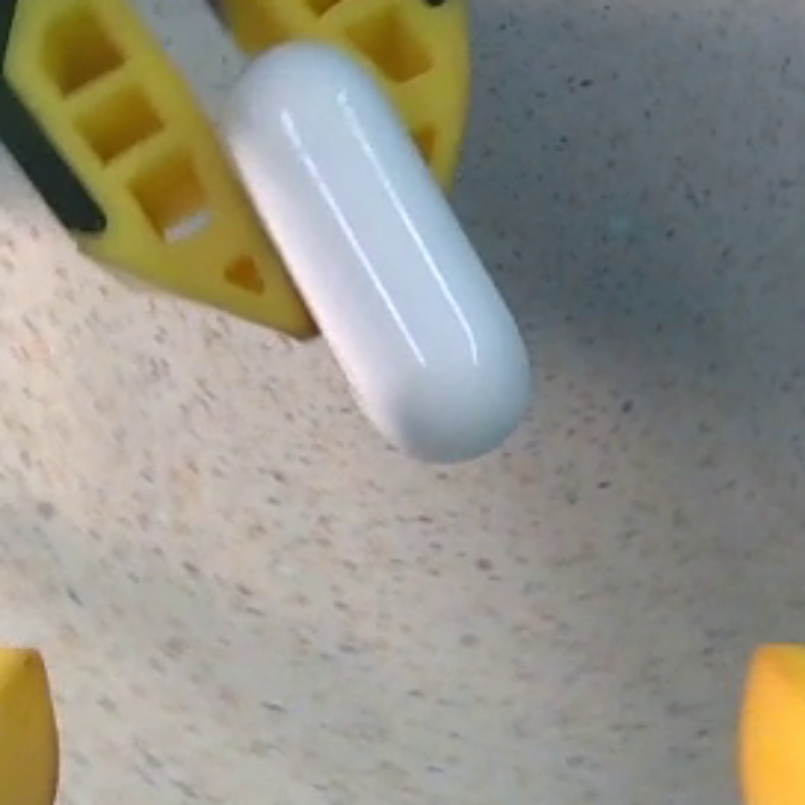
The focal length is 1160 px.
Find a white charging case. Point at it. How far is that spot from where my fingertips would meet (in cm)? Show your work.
Where the fingertips would meet: at (397, 705), depth ≈ 9.3 cm
White charging case: at (377, 253), depth ≈ 14.4 cm
Forward = object depth − fingertip depth = 14.4 − 9.3 = 5.1 cm
Right of the fingertips ≈ -0.2 cm
Down from the fingertips ≈ -3.7 cm
Straight-line distance = √(forward² + right² + down²) = √(5.1² + (-0.2)² + (-3.7)²) = 6.3 cm
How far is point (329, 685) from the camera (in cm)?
34.3
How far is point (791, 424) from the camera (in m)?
0.395
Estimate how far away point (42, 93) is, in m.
0.156
